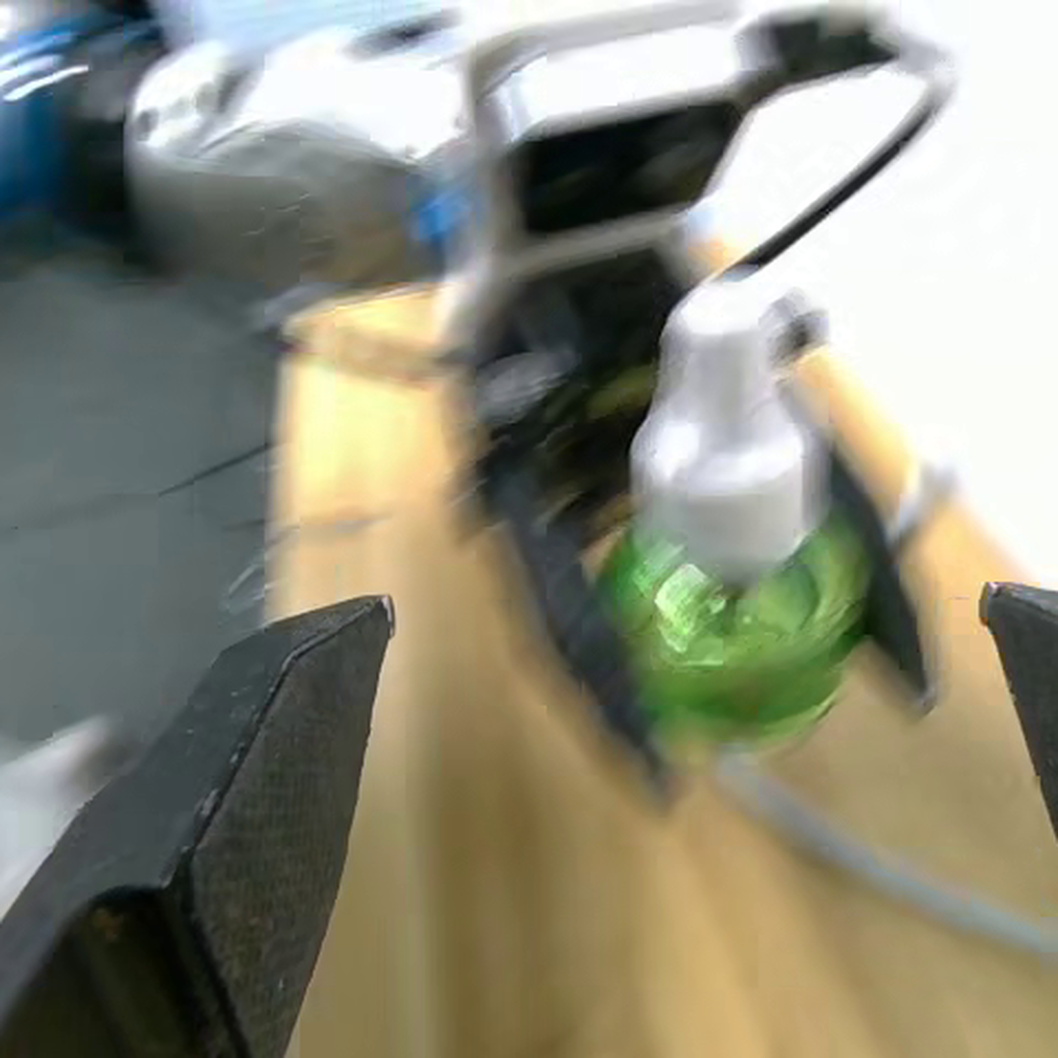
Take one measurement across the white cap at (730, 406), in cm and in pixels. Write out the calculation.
Real size ≈ 5.1 cm
Edge pixels: (730, 278), (730, 580)
Size in the image = 580 − 278 = 302 px
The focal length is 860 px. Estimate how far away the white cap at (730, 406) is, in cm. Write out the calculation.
Depth = focal length × real size / size in the image = 860 × 5.1 / 302 = 14.5 cm
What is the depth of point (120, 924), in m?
0.06
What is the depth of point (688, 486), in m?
0.14
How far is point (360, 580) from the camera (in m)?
0.38
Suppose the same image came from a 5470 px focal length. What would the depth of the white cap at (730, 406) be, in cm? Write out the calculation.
Depth = focal length × real size / size in the image = 5470 × 5.1 / 302 = 92.4 cm
